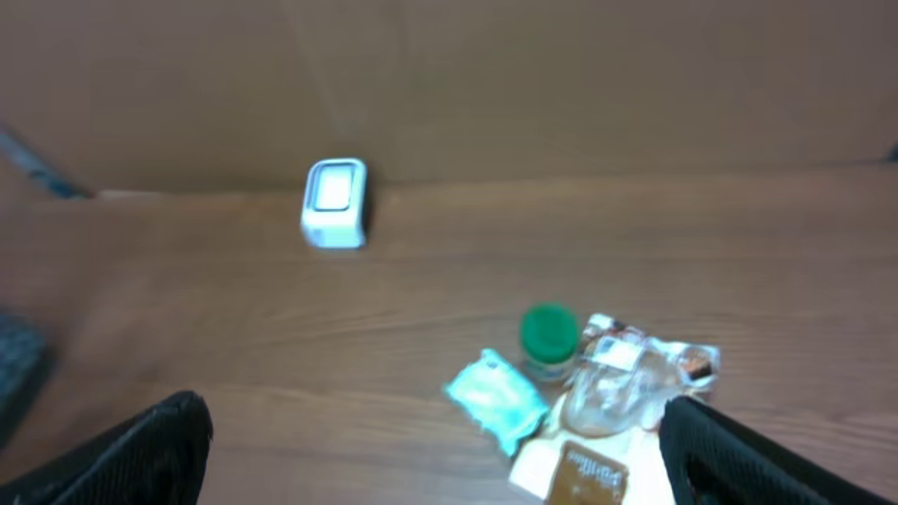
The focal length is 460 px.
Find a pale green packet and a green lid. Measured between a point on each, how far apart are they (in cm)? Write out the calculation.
Pale green packet: pixel (491, 390), depth ≈ 52.8 cm
Green lid: pixel (550, 334), depth ≈ 49.6 cm
Offset in the image plane ≈ 9.4 cm
Depth offset = 52.8 − 49.6 = 3.2 cm
Total distance = √(offset in the image plane² + depth offset²) = √(9.4² + 3.2²) = 9.9 cm
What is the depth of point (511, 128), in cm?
68.3
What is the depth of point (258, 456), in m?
0.55
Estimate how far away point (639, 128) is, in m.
0.66
